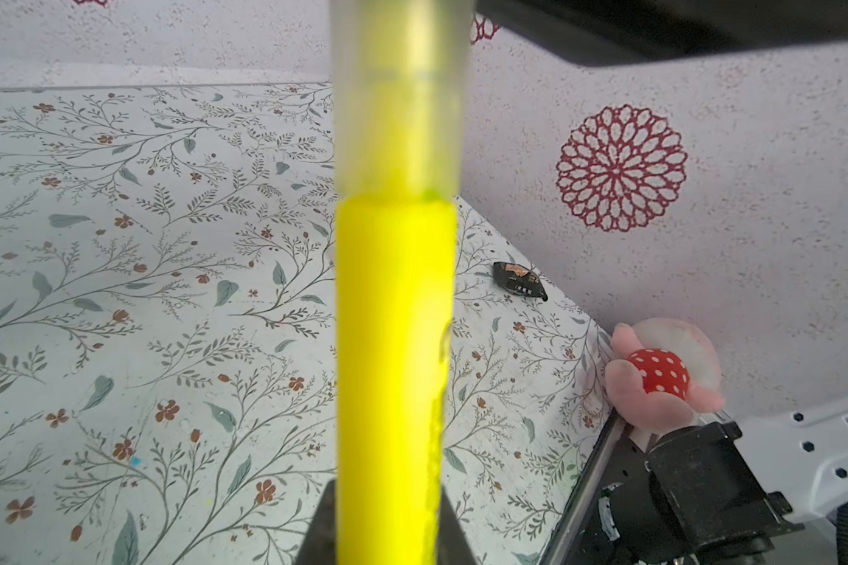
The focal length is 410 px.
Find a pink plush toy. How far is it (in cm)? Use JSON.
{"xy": [662, 376], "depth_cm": 48.3}
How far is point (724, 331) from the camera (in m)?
0.561
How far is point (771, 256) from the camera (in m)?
0.508
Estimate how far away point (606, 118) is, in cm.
58.5
